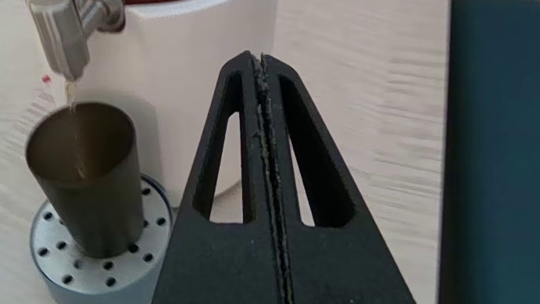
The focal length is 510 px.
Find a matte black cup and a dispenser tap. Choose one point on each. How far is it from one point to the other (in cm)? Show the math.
Matte black cup: pixel (80, 143), depth ≈ 38.4 cm
Dispenser tap: pixel (70, 14), depth ≈ 29.1 cm
Difference across the image ≈ 8.5 cm
Depth difference = 38.4 − 29.1 = 9.3 cm
Distance = √(difference across the image² + depth difference²) = √(8.5² + 9.3²) = 12.6 cm
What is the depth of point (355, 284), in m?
0.072
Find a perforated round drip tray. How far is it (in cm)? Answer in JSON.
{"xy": [101, 287], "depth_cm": 39.2}
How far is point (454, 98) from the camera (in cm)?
102.9
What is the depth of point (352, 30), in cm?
69.9
